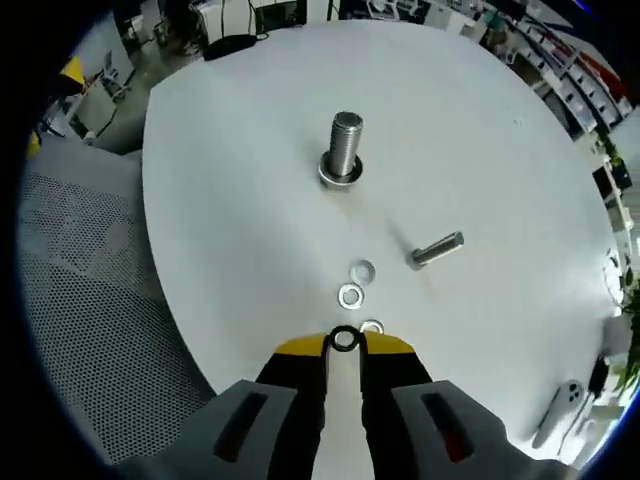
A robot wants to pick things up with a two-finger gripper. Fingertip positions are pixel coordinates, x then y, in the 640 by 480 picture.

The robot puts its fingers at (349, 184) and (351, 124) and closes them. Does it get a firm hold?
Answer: Yes

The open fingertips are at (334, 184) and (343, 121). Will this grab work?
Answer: Yes

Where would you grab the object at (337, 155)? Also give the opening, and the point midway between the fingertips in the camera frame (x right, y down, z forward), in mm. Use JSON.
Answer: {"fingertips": [[314, 148], [370, 156]], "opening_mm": 41, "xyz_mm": [5, -64, 142]}

